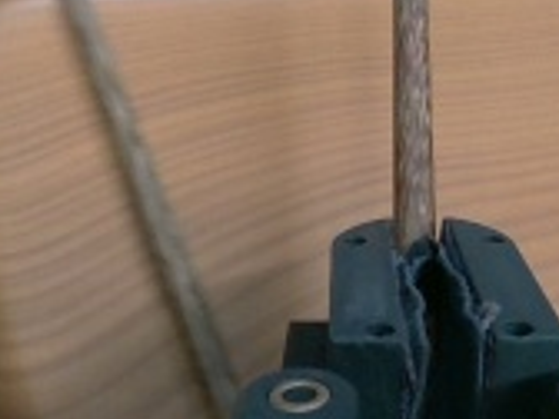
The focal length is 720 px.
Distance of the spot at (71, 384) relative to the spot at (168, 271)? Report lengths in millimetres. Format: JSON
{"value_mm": 25}
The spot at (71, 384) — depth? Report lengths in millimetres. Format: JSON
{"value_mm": 116}
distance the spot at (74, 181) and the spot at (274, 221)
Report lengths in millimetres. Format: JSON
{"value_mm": 37}
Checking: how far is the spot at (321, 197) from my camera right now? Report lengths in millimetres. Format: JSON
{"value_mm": 146}
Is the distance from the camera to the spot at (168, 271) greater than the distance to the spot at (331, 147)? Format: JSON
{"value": false}
